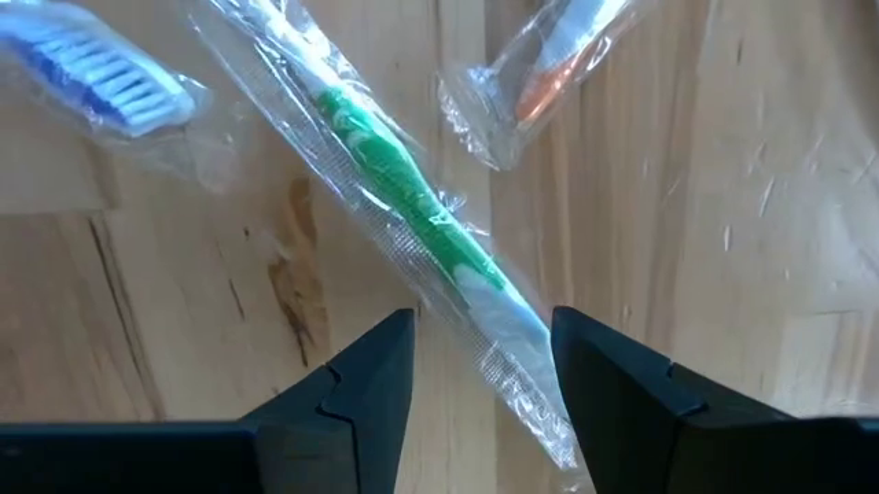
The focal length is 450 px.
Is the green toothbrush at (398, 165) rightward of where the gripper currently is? No
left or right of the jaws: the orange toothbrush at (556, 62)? Right
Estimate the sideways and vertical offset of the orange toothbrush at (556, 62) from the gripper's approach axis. Right: 0.6 inches, then up: 2.3 inches
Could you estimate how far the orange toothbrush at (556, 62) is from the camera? 4.1 inches
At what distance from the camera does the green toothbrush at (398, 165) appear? 3.9 inches
